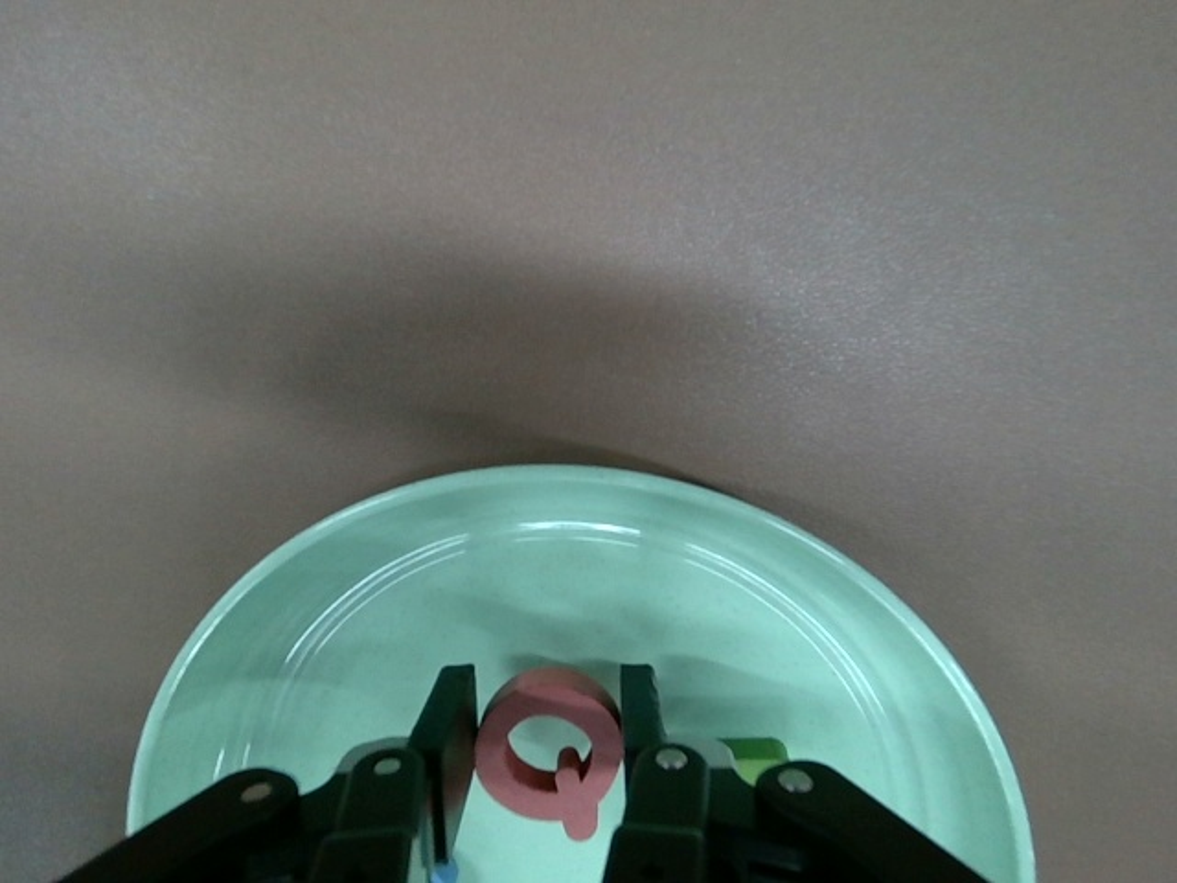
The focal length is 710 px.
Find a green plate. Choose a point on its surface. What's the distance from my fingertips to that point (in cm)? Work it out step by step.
Where the fingertips would meet: pixel (545, 703), depth ~ 16.4 cm
Green plate: pixel (512, 569), depth ~ 16.4 cm
Forward = object depth - fingertip depth = 16.4 - 16.4 = 0.0 cm
Right of the fingertips ~ -0.8 cm
Down from the fingertips ~ -3.1 cm
Total distance = sqrt(forward**2 + right**2 + down**2) = sqrt(0.0**2 + (-0.8)**2 + (-3.1)**2) = 3.2 cm
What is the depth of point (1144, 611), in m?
0.160
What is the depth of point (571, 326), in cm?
15.7
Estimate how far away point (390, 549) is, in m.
0.157
